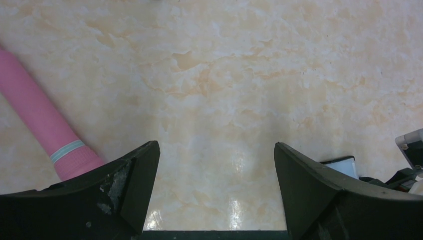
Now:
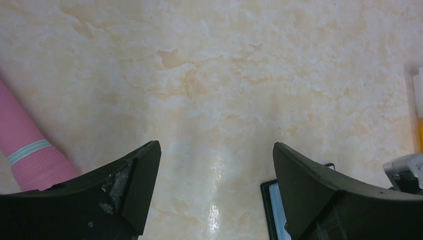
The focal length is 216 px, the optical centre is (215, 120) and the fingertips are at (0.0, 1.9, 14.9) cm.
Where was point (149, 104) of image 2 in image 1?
[168, 104]
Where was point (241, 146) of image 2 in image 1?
[256, 139]
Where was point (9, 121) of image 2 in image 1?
[50, 125]
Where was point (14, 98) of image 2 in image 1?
[52, 105]
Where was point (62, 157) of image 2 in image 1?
[94, 155]
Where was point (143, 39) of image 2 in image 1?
[159, 44]
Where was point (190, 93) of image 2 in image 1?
[205, 91]
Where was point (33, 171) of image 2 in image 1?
[71, 167]
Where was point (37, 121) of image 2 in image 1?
[72, 124]
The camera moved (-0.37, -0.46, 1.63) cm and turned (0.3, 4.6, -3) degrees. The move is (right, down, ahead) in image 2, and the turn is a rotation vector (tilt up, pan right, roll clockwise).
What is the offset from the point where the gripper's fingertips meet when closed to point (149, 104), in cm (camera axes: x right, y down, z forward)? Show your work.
Same point in image 1: (168, 104)
Lens distortion: small
Without the rotation = (168, 104) rotated by (-0.3, -4.6, 3) degrees = (150, 102)
Parallax in y = 102 − 104 = -2 px, too small to triangulate
Depth by eye ≈ 28.8 cm
Right of the camera = (x − centre x) × depth / focal length = (149 − 215) × 28.8 / 216 = -8.8 cm
Down from the camera = (y − centre y) × depth / focal length = (104 − 120) × 28.8 / 216 = -2.1 cm
From the fingertips = (right, down, depth) − fingertips = (-8.8, -2.1, 28.8) − (0.0, 1.9, 14.9) = (-8.8, -4.0, 13.9) cm
Would the fingertips close on that exact spot? no
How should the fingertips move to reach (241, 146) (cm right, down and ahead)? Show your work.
Same point in image 1: (256, 139)
Lens distortion: small
Without the rotation = (256, 139) rotated by (-0.3, -4.6, 3) degrees = (237, 142)
Parallax in x = 237 − 241 = -4 px, too small to triangulate
Depth by eye ≈ 33.0 cm
Right of the camera = (x − centre x) × depth / focal length = (241 − 215) × 33.0 / 216 = 4.0 cm
Down from the camera = (y − centre y) × depth / focal length = (146 − 120) × 33.0 / 216 = 4.0 cm
From the fingertips = (right, down, depth) − fingertips = (4.0, 4.0, 33.0) − (0.0, 1.9, 14.9) = (4.0, 2.1, 18.1) cm
Would the fingertips close on that exact spot? no
